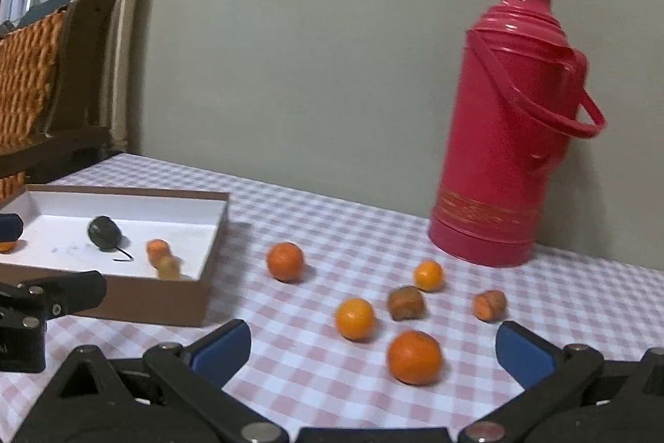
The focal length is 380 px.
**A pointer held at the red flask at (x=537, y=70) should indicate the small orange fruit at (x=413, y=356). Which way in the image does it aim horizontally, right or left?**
left

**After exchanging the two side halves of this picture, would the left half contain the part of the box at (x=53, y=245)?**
no

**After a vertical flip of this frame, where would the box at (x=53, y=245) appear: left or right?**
left

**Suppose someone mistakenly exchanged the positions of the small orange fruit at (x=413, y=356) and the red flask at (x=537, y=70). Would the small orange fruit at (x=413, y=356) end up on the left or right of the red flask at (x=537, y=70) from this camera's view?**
right

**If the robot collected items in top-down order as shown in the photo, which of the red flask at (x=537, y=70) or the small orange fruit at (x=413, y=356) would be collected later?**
the small orange fruit

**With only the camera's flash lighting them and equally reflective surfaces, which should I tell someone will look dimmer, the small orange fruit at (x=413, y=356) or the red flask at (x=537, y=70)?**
the red flask

